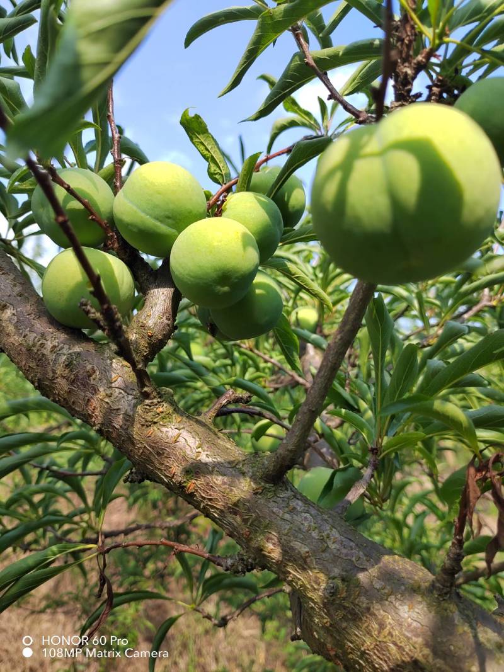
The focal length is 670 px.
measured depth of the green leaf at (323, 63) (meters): 0.354
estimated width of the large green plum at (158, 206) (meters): 0.053
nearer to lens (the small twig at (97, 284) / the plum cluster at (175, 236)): small twig
